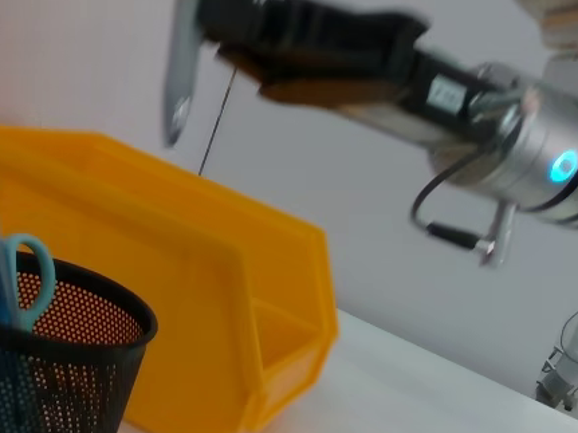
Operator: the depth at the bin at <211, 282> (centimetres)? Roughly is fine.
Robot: around 40 cm
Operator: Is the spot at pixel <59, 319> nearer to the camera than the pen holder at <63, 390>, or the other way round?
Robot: the pen holder at <63, 390>
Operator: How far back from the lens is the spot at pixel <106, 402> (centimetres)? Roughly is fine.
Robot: around 29 cm
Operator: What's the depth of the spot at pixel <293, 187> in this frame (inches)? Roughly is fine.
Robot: around 34 in
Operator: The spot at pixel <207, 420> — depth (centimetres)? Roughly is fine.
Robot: around 42 cm
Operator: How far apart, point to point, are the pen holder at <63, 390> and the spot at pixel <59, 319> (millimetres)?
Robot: around 74 mm
